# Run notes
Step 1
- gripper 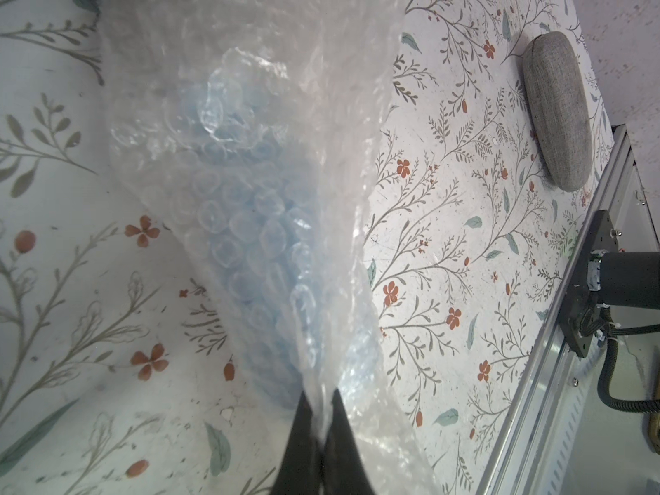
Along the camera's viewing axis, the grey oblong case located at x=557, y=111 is 294 mm out.
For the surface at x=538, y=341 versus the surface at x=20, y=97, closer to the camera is the surface at x=20, y=97.
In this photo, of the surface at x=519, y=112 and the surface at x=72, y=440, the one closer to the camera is the surface at x=72, y=440.
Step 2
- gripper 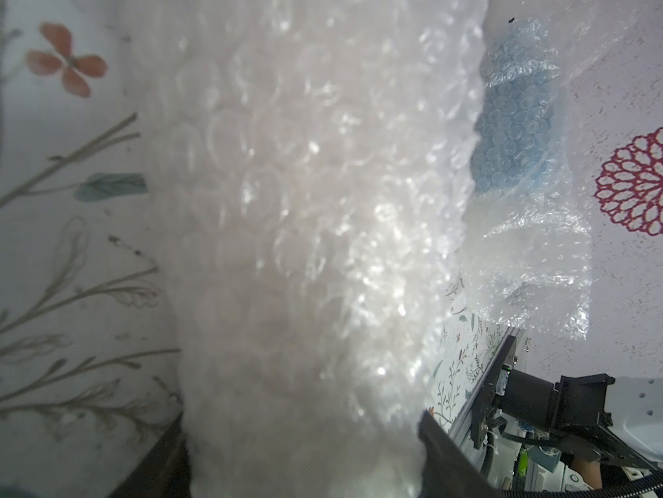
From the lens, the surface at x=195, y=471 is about 60 mm away.
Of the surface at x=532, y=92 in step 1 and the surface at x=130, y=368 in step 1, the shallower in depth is the surface at x=130, y=368 in step 1.
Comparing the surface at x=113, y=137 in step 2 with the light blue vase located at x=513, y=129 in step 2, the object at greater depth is the light blue vase located at x=513, y=129 in step 2.
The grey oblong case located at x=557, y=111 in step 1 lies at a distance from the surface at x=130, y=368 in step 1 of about 413 mm.
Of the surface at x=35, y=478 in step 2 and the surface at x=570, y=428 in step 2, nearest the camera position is the surface at x=35, y=478 in step 2.
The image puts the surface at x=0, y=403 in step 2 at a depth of 56 mm.
